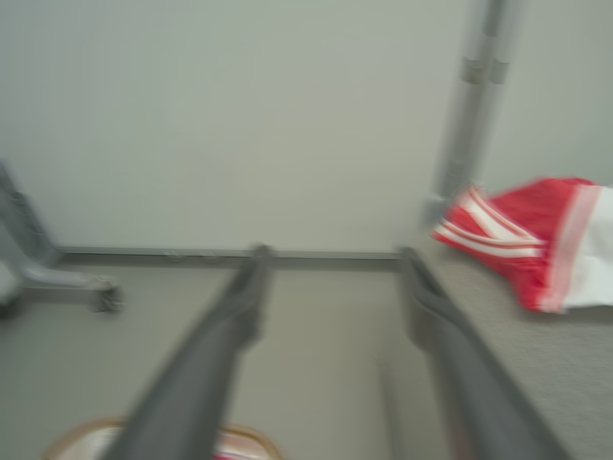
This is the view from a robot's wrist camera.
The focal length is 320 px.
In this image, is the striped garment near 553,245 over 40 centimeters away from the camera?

No

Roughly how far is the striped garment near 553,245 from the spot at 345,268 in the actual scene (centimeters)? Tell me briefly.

Roughly 61.9 centimeters.

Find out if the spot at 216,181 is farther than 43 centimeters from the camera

Yes

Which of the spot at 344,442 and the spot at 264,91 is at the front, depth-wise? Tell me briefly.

I'd say the spot at 344,442.

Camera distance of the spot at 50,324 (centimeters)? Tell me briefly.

74.7 centimeters.

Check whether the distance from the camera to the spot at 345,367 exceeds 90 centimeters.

No

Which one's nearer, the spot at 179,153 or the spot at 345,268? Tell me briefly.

Looks like the spot at 179,153.

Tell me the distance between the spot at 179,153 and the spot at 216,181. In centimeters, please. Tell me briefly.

I get 9.3 centimeters.

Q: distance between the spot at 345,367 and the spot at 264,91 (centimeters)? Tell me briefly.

54.9 centimeters

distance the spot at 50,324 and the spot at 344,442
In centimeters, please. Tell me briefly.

72.7 centimeters

